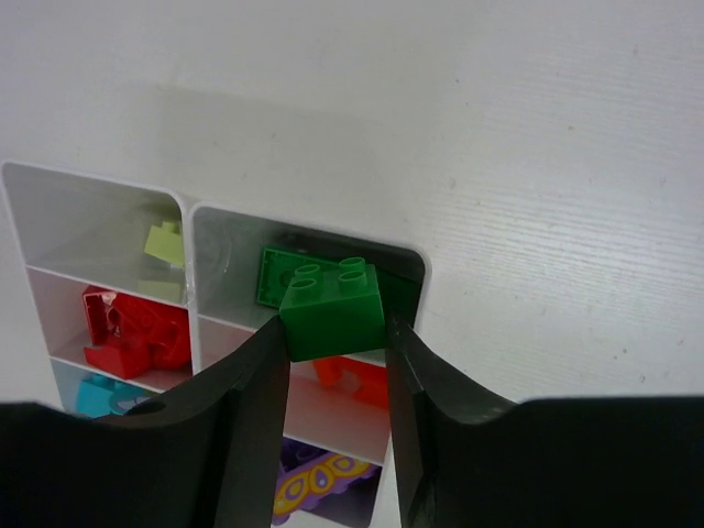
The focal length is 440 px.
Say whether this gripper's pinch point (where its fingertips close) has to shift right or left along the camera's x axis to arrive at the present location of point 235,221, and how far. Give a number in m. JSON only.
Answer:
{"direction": "left", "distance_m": 0.045}

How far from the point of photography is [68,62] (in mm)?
337

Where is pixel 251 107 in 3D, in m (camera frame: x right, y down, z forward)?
(-0.073, -0.113, 0.306)

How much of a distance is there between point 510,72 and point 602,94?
56 millimetres

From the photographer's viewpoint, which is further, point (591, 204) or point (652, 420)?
point (591, 204)

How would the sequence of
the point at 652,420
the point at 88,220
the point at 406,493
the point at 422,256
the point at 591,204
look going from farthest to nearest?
the point at 591,204, the point at 88,220, the point at 422,256, the point at 406,493, the point at 652,420

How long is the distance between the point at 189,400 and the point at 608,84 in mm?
291

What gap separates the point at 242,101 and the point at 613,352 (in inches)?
11.53

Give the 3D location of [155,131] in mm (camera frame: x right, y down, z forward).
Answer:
(-148, -101, 321)

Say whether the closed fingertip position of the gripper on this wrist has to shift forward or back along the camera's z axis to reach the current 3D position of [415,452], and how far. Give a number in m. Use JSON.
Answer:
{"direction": "back", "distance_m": 0.073}

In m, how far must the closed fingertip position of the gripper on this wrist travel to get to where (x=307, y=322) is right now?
0.021

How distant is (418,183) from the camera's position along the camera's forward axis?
11.11 inches

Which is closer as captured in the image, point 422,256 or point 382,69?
point 422,256

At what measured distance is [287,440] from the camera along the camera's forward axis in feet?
0.711

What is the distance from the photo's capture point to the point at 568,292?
263 millimetres

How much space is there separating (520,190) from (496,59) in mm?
85

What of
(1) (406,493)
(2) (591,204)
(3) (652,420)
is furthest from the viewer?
(2) (591,204)

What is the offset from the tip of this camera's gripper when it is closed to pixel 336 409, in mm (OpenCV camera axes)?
(-5, 63, 101)

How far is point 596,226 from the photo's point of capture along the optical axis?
0.853 feet

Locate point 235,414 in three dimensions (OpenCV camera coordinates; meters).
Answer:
(-0.021, 0.026, 0.075)

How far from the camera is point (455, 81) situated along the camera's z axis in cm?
27.7

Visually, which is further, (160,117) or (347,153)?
(160,117)

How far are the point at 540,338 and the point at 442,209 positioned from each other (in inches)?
3.94

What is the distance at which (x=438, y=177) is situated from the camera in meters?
0.280

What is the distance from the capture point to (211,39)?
1.025 ft

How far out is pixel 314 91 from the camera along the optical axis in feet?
0.973

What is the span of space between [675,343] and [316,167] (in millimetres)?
246
